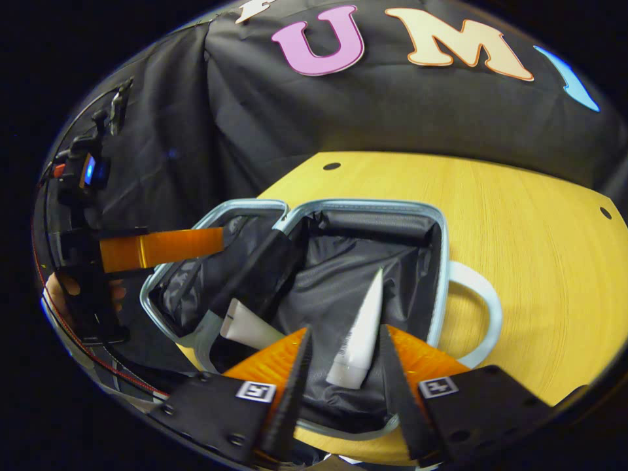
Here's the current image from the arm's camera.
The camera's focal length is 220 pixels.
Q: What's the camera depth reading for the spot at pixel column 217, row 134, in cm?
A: 67.0 cm.
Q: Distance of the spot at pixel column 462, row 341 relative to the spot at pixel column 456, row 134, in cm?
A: 56.6 cm.
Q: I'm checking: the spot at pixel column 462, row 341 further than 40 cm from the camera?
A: No.
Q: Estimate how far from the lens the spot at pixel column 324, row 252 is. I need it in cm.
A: 33.3 cm.
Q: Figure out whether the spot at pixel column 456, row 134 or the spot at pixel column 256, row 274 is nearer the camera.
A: The spot at pixel column 256, row 274.
